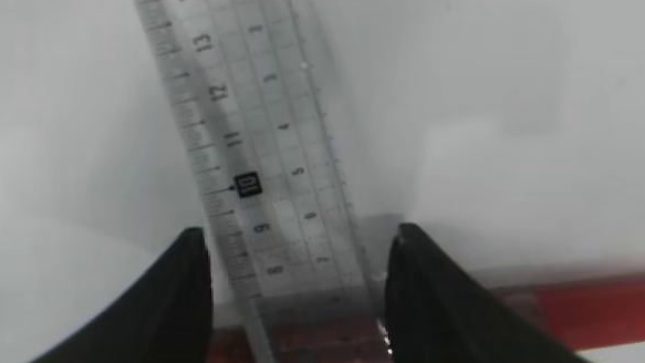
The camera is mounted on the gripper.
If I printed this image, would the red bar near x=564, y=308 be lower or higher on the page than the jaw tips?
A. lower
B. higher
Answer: A
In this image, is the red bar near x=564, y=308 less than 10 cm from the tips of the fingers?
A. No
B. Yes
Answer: B
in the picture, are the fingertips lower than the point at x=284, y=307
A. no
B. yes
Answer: A
